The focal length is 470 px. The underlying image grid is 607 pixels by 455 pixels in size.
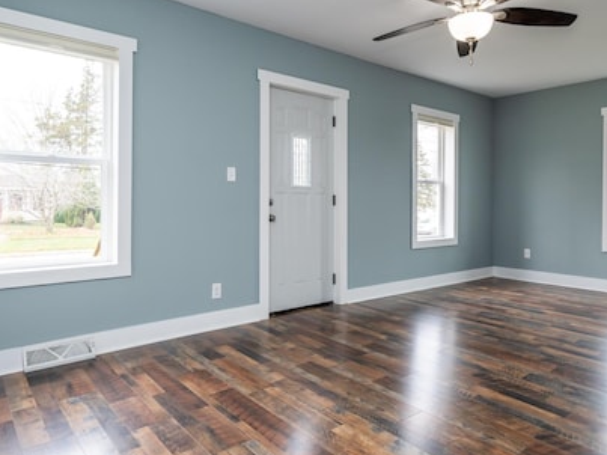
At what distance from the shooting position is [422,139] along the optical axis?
222 inches

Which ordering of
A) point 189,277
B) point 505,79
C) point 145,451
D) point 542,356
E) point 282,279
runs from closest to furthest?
point 145,451, point 542,356, point 189,277, point 282,279, point 505,79

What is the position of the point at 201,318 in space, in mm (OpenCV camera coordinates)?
(-798, 711, 3812)

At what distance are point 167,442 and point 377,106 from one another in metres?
3.90

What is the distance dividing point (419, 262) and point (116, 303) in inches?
135

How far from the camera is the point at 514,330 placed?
380 cm

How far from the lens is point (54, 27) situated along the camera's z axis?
303 cm

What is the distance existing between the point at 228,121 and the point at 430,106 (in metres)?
2.82

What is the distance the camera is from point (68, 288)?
3.20 m

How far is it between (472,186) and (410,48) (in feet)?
8.20

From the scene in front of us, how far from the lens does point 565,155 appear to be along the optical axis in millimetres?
5678

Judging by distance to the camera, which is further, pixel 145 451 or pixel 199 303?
pixel 199 303

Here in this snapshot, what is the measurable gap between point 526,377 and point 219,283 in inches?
92.8

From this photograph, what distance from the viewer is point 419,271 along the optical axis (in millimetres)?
5524

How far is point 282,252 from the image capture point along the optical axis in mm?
4466

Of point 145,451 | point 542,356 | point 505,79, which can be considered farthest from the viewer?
point 505,79

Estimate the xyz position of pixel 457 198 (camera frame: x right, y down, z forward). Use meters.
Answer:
(2.02, -0.39, 5.96)

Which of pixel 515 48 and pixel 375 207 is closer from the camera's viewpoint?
pixel 515 48

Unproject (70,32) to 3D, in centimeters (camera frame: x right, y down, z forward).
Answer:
(-152, -129, 309)

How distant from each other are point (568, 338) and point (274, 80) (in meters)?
3.24

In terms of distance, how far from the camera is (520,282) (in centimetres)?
603

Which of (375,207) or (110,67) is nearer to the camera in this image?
(110,67)

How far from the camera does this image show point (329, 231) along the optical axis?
4.79m
